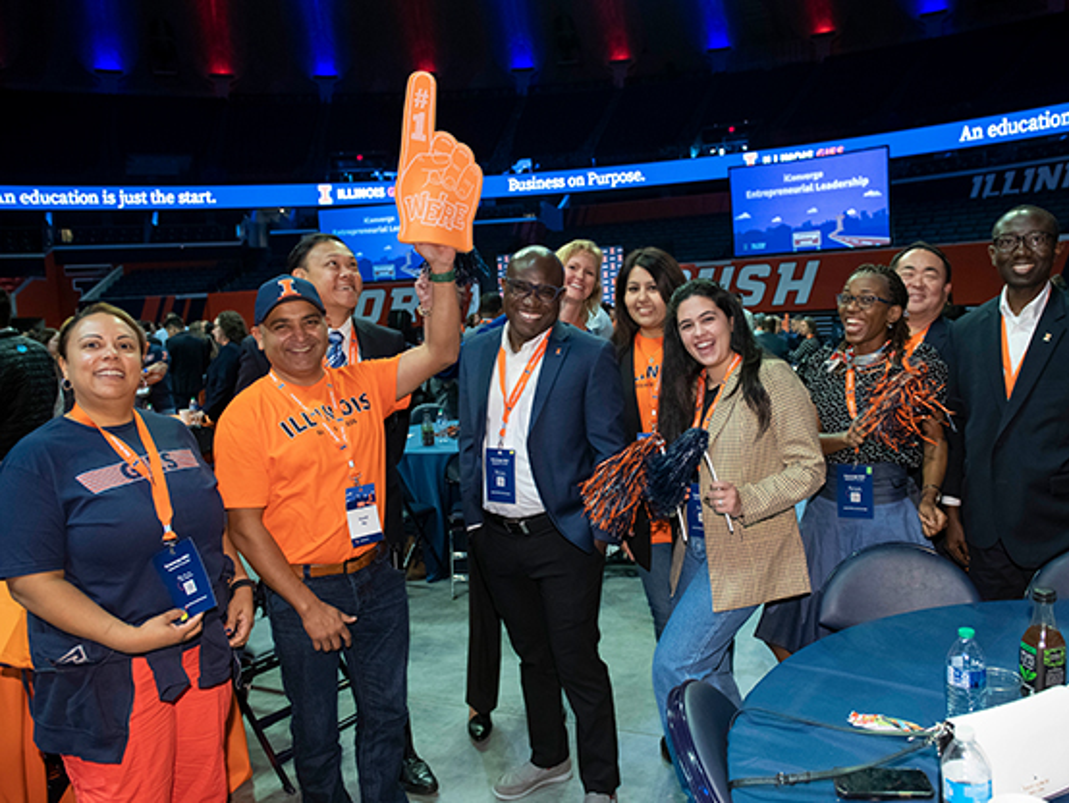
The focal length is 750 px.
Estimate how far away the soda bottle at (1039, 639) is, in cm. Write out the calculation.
Opposite edges: (1043, 587), (1043, 690)
True span: about 21.4 cm
Span in pixels = 690 - 587 = 103 px
Distance from the camera = focal length * true span / span in pixels = 750 * 21.4 / 103 = 155.8 cm
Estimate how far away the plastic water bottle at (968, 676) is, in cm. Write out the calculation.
Opposite edges: (966, 626), (966, 713)
True span: about 18.5 cm
Span in pixels = 713 - 626 = 87 px
Distance from the camera = focal length * true span / span in pixels = 750 * 18.5 / 87 = 159.5 cm
